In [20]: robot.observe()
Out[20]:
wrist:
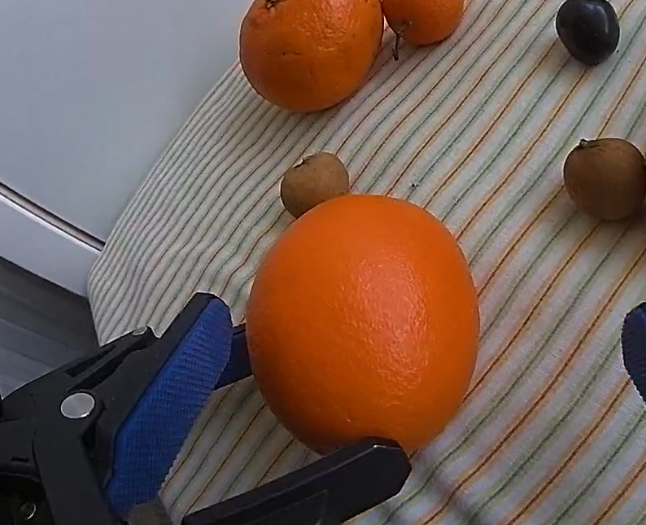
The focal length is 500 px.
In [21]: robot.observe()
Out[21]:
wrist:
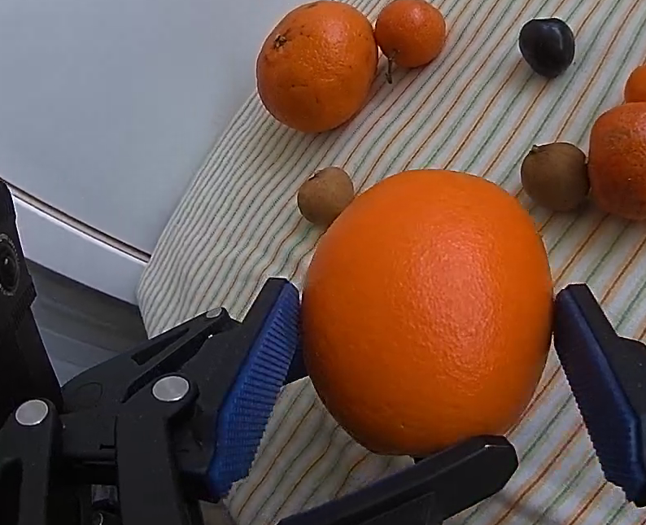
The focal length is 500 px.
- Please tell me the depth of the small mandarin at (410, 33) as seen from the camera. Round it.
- Looks like 0.22 meters.
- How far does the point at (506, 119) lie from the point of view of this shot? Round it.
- That's 0.19 meters.
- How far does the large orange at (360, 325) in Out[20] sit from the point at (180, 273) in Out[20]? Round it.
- 0.15 meters
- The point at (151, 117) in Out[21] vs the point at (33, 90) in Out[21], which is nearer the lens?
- That would be the point at (33, 90) in Out[21].
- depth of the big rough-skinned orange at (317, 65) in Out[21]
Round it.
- 0.22 meters from the camera.
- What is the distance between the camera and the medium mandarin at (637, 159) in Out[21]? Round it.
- Depth: 0.12 meters.
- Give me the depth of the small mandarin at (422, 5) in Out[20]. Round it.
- It's 0.19 meters away.
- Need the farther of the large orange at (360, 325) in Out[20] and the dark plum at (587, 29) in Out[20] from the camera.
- Probably the dark plum.
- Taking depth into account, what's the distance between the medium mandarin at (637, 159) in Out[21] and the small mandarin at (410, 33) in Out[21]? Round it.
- About 0.14 meters apart.
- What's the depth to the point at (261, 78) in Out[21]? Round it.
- 0.25 meters, roughly.
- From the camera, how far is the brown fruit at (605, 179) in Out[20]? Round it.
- Its depth is about 0.12 meters.
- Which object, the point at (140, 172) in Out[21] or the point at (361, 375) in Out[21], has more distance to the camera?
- The point at (140, 172) in Out[21] is deeper.
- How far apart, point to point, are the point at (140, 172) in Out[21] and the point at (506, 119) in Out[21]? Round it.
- Estimated: 0.26 meters.
